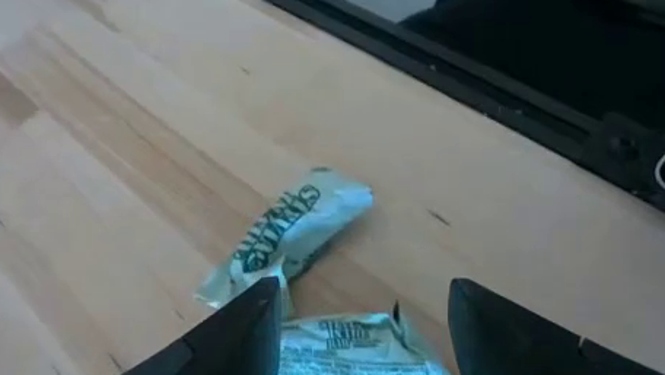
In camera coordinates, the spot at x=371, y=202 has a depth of 5.7 in.
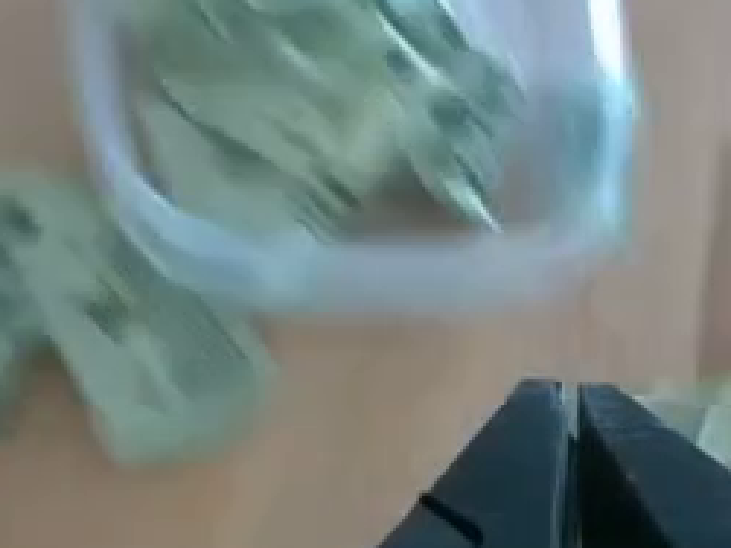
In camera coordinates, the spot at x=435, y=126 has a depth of 7.7 in.
